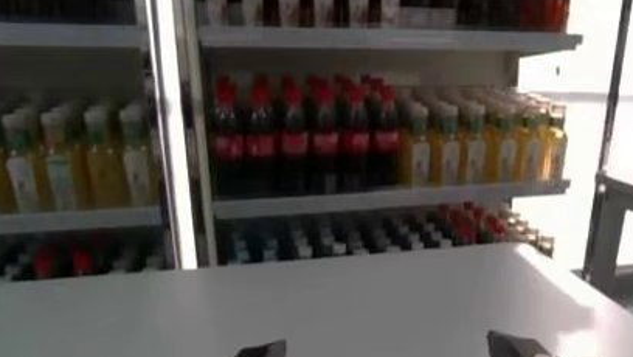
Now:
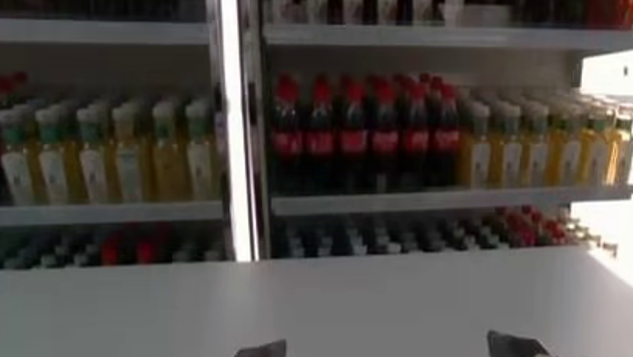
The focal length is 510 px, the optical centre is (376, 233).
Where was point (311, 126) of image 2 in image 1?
[251, 128]
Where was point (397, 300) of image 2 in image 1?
[330, 301]
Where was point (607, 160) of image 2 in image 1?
[542, 157]
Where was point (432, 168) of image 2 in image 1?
[374, 168]
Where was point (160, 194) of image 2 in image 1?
[96, 201]
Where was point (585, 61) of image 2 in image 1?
[520, 61]
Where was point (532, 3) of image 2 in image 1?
[466, 6]
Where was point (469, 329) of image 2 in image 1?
[398, 327]
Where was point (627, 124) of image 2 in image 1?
[559, 122]
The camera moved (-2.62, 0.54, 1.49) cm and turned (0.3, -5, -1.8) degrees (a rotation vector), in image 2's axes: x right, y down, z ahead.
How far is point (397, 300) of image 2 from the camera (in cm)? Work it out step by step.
Same point in image 1: (330, 301)
Lens distortion: small
Corrected for the turn = (330, 301) rotated by (-0.3, 5, 1.8) degrees = (372, 303)
Parallax in x = 372 - 397 = -25 px
Pixels from centre = 372 - 376 = -4 px
Depth = (focal length · move right - pixels from centre · move ahead) / parallax = (510 · (-2.62) - (-4) · 1.49) / (-25) = (-1336.2 - (-5.96)) / (-25) = -1330.24 / (-25) = 53.2 cm
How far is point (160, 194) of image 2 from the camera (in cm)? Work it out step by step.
Same point in image 1: (96, 201)
Lens distortion: small
Corrected for the turn = (96, 201) rotated by (-0.3, 5, 1.8) degrees = (153, 197)
Parallax in x = 153 - 160 = -7 px, too small to triangulate
Estimated depth ≈ 111.2 cm
